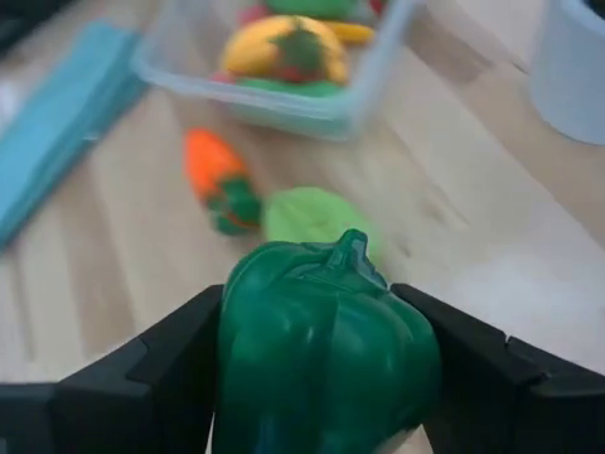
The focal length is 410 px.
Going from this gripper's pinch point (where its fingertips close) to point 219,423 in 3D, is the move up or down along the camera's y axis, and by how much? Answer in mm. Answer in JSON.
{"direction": "down", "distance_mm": 17}

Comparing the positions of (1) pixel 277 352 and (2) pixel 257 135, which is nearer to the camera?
(1) pixel 277 352

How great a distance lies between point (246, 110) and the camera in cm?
28.1

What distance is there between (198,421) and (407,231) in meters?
0.194

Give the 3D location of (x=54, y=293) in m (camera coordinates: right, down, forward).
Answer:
(-0.197, 0.053, 0.310)

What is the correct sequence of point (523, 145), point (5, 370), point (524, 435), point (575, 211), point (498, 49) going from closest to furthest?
point (524, 435) < point (575, 211) < point (523, 145) < point (498, 49) < point (5, 370)

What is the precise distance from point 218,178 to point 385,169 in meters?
0.107

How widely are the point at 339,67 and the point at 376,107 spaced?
0.124ft

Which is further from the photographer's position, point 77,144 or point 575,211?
point 77,144

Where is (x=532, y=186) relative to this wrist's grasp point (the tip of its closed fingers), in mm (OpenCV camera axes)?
(126, -42, 130)

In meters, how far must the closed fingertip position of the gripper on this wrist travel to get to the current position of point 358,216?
0.134

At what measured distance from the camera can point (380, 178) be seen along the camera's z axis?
0.266 meters

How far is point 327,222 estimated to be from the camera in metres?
0.230

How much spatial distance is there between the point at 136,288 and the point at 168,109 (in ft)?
0.513

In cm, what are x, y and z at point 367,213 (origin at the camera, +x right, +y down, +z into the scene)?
(4.0, -0.8, 26.1)

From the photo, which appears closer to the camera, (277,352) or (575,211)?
(277,352)

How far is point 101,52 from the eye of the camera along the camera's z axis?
0.371 meters

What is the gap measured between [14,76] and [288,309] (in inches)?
20.50

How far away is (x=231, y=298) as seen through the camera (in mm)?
81

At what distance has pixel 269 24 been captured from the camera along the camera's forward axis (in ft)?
0.967

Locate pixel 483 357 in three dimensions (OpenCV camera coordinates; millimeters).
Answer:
(29, 21, 69)

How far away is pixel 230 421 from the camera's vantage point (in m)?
0.073

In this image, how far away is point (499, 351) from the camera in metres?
0.070

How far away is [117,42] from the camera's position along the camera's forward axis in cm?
36.5

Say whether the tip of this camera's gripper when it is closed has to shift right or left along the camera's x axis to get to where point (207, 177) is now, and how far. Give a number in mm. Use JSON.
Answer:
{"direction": "left", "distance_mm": 64}

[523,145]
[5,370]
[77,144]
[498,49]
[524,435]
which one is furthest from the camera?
[77,144]

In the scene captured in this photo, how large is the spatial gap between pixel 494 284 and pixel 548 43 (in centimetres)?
12.5
